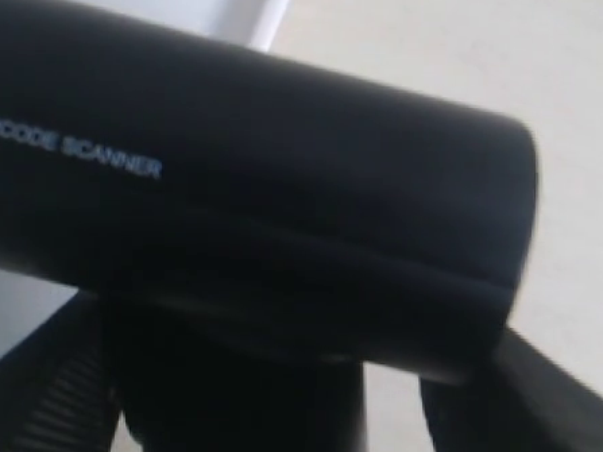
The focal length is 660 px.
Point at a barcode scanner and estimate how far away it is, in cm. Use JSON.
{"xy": [58, 139], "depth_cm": 7.7}
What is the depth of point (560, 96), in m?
0.206
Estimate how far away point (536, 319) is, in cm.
19.8
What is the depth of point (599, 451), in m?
0.069
